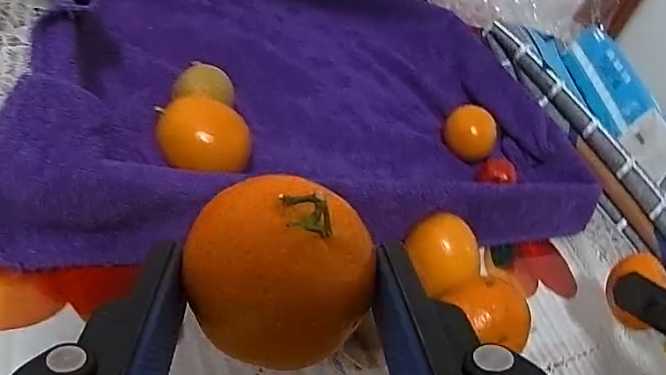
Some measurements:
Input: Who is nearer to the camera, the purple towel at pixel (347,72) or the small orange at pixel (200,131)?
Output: the small orange
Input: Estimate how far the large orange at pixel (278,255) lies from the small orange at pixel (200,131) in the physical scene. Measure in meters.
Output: about 0.098 meters
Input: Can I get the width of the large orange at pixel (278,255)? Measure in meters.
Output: about 0.040 meters
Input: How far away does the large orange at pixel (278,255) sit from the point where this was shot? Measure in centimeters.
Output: about 10.2 centimeters
